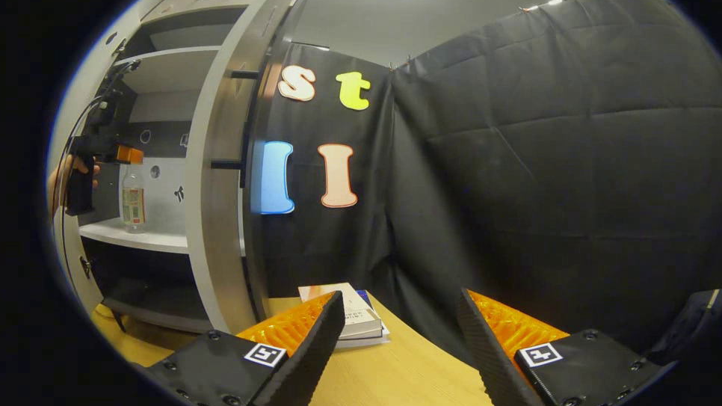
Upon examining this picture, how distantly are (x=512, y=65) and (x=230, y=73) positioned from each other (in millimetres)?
874

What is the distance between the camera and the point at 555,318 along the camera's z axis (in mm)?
476

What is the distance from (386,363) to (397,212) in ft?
2.364

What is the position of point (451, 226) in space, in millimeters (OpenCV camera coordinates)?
(335, 105, 842)

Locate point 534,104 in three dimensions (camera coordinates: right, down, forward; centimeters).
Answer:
(53.0, -35.4, 53.9)

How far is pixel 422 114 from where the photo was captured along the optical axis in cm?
97.0

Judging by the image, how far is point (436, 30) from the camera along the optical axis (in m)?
1.199

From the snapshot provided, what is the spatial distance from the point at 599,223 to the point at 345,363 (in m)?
0.785

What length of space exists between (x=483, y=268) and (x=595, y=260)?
39.8cm

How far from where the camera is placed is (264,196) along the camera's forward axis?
0.785m

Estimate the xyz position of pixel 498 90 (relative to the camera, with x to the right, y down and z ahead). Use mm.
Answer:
(466, -451, 645)

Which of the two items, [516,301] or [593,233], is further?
[516,301]

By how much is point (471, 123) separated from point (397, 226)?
581 millimetres

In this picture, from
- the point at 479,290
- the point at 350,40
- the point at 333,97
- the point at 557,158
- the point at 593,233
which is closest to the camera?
the point at 593,233

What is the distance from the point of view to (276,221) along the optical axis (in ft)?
2.793

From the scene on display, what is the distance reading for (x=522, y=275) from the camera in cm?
59.8

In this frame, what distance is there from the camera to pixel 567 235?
48.0 centimetres

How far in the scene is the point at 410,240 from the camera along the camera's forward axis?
98.7 centimetres

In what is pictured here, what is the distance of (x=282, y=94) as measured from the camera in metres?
0.882

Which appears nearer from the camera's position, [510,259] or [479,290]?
[510,259]

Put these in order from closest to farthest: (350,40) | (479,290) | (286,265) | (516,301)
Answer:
(516,301) < (479,290) < (286,265) < (350,40)

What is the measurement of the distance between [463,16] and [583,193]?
1.691 meters

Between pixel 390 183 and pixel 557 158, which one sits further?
pixel 390 183
